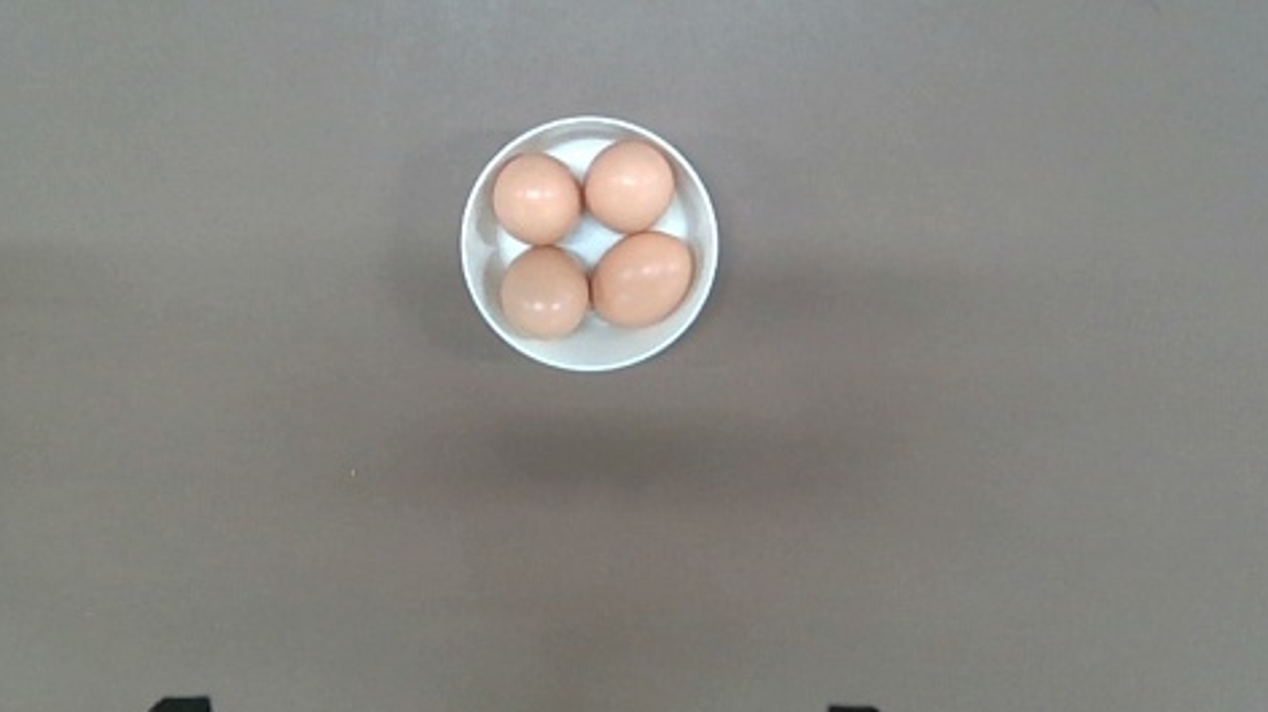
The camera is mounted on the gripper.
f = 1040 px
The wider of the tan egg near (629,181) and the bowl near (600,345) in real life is the bowl.
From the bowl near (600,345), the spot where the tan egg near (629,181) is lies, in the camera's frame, 0.013m right, 0.074m up and 0.036m back.
